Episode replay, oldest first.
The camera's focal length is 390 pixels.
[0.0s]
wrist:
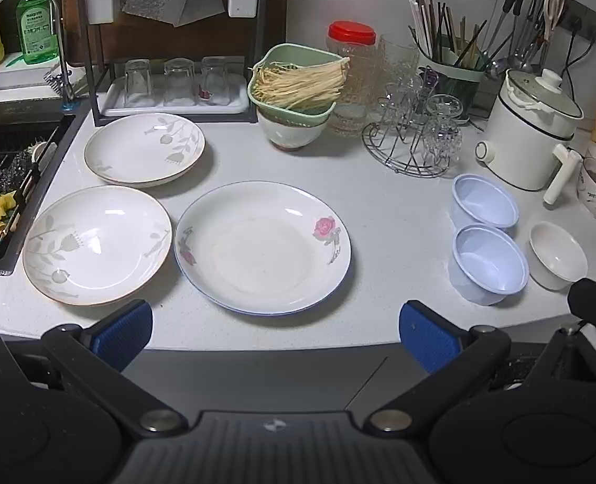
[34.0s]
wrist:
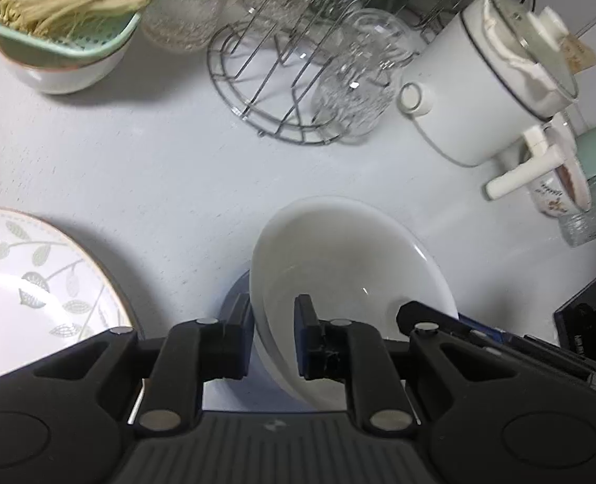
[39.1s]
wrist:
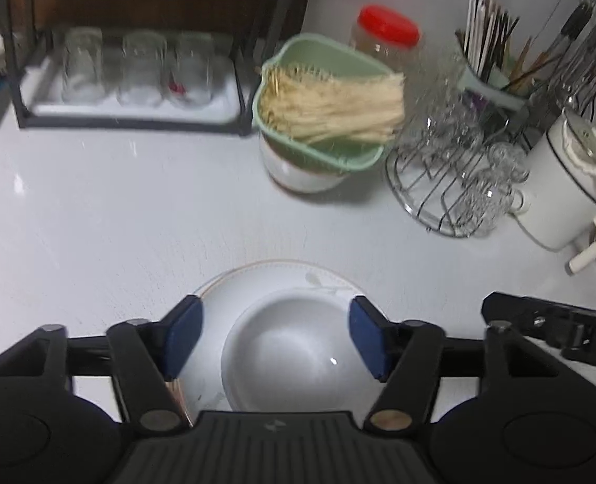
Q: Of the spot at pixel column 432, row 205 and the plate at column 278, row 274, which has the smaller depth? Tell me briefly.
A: The plate at column 278, row 274 is closest.
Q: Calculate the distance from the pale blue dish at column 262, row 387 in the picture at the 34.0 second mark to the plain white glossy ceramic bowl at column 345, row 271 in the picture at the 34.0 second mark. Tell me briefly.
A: Close to 113 millimetres.
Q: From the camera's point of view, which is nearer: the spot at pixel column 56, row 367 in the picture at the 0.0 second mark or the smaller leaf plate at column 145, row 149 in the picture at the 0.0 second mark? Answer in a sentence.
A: It looks like the spot at pixel column 56, row 367 in the picture at the 0.0 second mark is nearer.
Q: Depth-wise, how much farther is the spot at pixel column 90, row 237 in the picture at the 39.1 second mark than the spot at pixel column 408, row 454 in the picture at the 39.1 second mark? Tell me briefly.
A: 282 millimetres farther.
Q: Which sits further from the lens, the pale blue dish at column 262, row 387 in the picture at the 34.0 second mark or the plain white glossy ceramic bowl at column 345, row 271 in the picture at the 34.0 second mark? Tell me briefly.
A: Looks like the pale blue dish.
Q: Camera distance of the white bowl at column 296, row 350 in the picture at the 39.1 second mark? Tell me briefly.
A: Roughly 318 millimetres from the viewpoint.
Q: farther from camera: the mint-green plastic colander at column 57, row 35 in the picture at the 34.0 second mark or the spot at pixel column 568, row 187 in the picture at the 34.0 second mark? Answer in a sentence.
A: It's the spot at pixel column 568, row 187 in the picture at the 34.0 second mark.
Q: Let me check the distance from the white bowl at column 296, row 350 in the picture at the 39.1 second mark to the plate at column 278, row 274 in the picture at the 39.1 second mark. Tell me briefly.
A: About 66 millimetres, straight-line.
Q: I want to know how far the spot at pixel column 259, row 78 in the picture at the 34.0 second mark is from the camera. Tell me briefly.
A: 363 millimetres or so.
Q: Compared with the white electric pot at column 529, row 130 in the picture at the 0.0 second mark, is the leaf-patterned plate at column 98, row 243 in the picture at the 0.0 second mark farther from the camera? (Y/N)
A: N
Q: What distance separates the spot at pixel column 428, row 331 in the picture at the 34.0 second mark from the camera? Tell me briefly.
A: Roughly 104 millimetres.
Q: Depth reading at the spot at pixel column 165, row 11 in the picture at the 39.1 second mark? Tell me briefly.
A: Its depth is about 389 millimetres.
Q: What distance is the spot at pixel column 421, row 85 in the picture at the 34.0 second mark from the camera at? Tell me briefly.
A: It's about 407 millimetres away.
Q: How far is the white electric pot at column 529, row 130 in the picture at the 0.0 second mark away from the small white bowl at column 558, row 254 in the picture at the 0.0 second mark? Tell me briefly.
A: Somewhere around 219 millimetres.
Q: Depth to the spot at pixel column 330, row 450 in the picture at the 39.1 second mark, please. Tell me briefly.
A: Estimated at 55 millimetres.
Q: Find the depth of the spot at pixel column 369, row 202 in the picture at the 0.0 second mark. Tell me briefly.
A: Depth: 571 millimetres.
